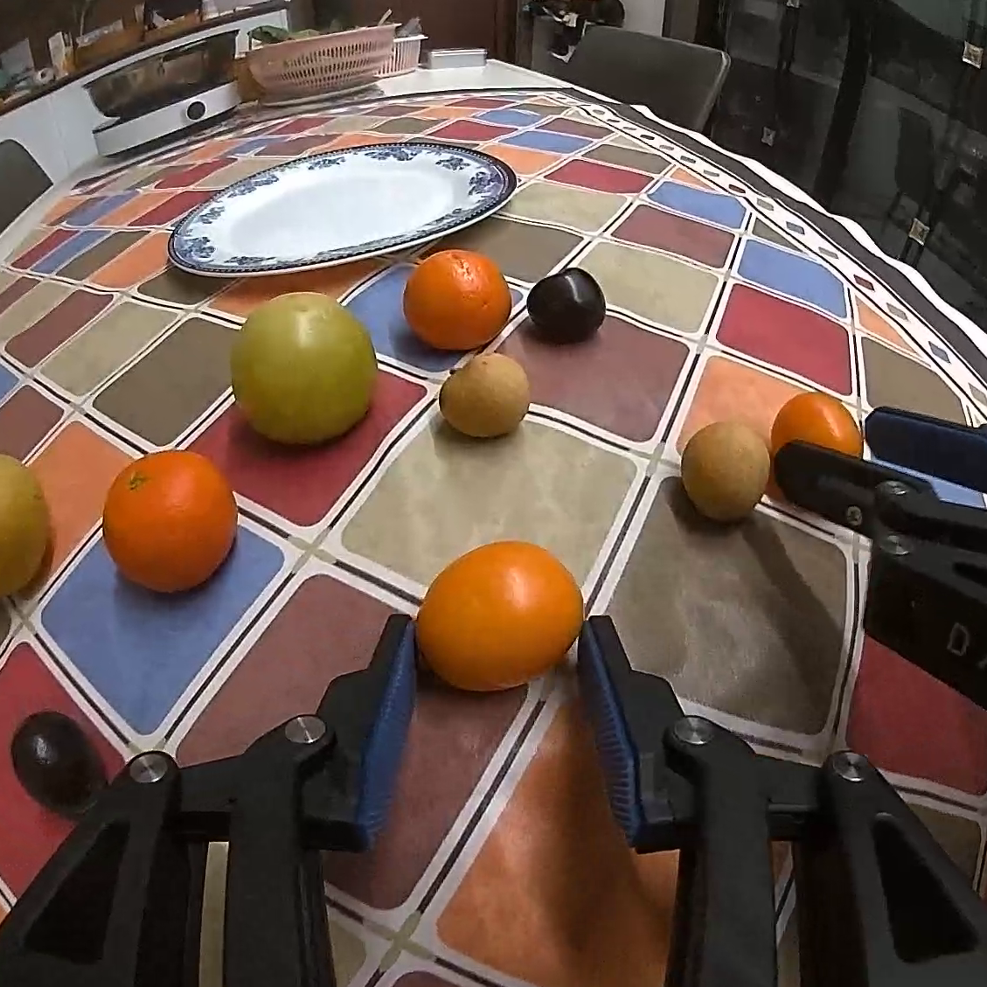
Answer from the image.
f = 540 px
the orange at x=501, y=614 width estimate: 3.7 cm
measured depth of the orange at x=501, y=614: 10.5 cm
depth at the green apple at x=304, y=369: 14.5 cm
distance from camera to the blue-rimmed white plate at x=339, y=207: 28.8 cm
